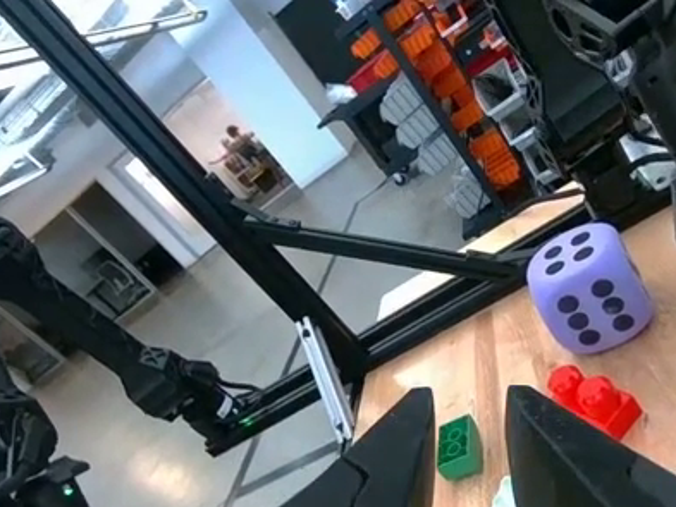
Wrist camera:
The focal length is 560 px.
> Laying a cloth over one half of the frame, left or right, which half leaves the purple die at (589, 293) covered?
Right.
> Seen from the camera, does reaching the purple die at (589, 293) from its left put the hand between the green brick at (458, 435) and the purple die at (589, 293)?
Yes.
